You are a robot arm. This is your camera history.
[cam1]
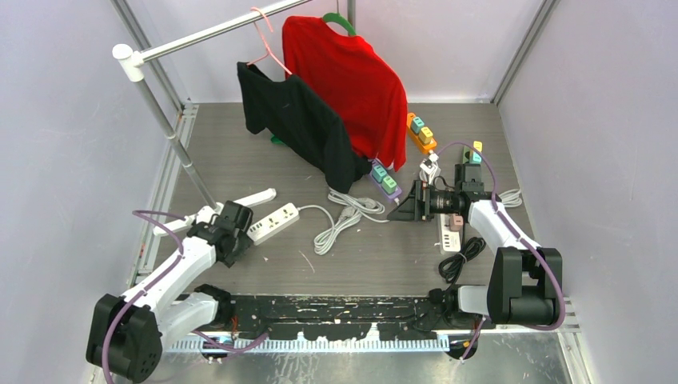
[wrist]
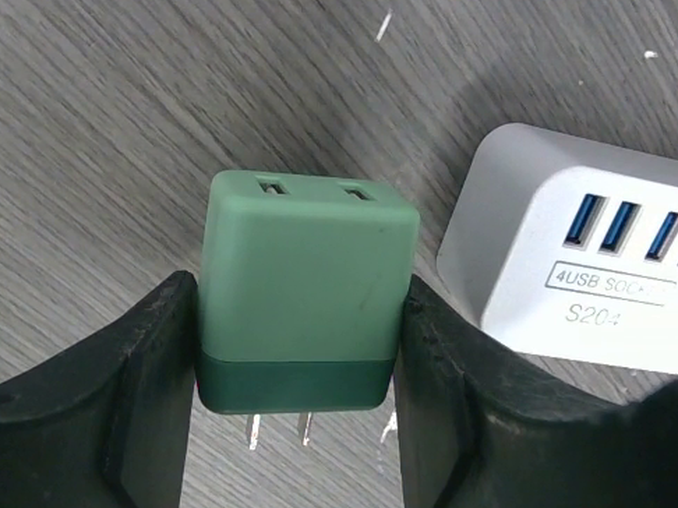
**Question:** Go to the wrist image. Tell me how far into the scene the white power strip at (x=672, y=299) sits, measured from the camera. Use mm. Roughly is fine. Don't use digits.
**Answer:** One hundred forty-four millimetres

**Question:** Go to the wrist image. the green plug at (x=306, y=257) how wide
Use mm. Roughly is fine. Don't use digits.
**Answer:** Forty millimetres

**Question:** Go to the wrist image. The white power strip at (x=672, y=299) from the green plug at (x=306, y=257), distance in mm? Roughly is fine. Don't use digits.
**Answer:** Ninety-five millimetres

